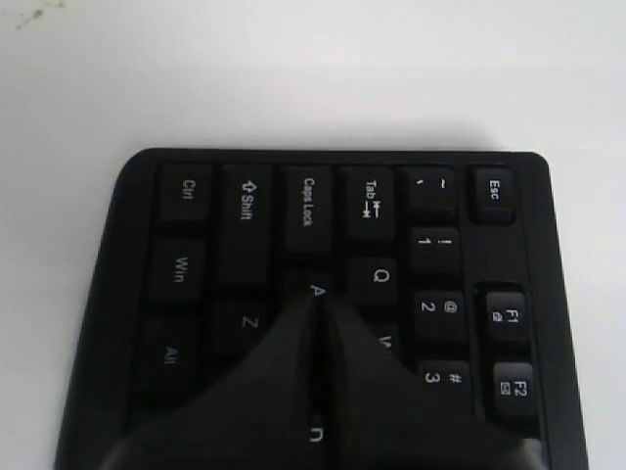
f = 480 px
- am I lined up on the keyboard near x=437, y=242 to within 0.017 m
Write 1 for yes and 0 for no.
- 0
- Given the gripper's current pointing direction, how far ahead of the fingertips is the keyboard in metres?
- Approximately 0.032 m
